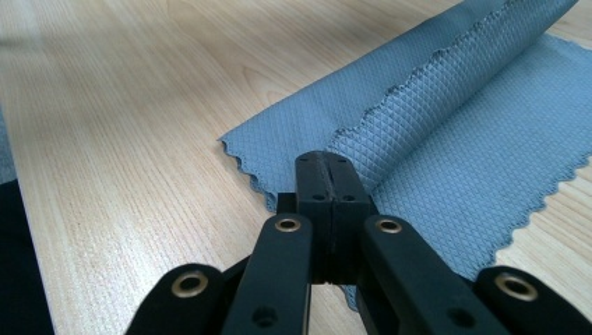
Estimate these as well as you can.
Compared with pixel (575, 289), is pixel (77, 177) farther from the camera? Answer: Yes.
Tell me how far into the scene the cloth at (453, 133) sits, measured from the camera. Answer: Somewhere near 16.7 cm.
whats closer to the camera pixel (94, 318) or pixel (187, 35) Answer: Looks like pixel (94, 318).
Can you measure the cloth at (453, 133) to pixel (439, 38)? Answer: Close to 8.4 cm.
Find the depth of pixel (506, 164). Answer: 15.4 cm or so.
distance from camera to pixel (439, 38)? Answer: 20.9 cm, roughly.
